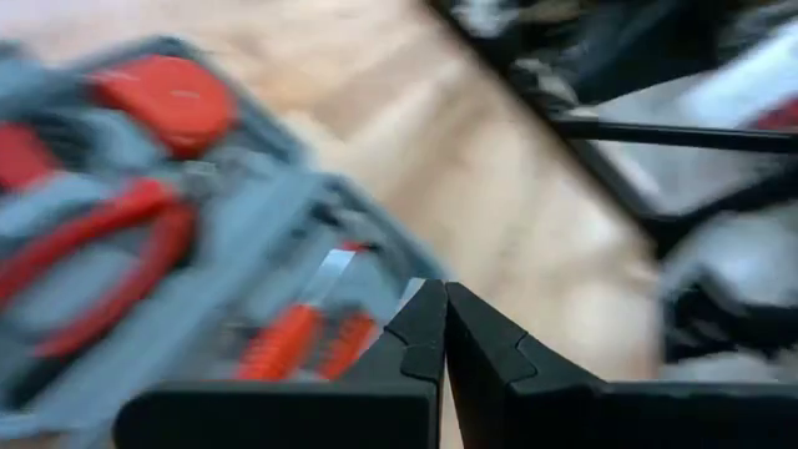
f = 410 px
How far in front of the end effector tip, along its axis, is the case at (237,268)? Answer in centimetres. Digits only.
10.1

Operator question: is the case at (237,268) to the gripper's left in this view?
yes

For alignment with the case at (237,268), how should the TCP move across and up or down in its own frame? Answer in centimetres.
left: 10.0, down: 4.0

